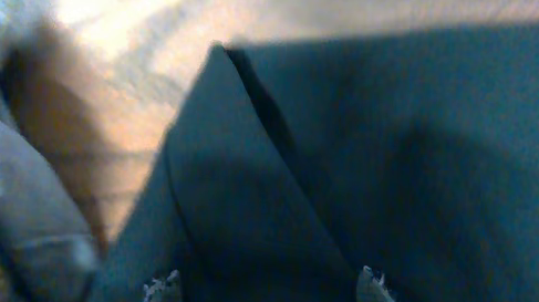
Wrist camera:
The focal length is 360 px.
Prompt: The black cloth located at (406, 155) — how much sideways and how much up or down to line up? Give it in meters. Roughly is fine. Leave out the unit. Count right and down as positive.
Response: (+0.04, -0.02)

Prompt: Along the gripper's pointing direction, would the black cloth lie beyond a 0.06 m advance? Answer yes or no.
Response: No.

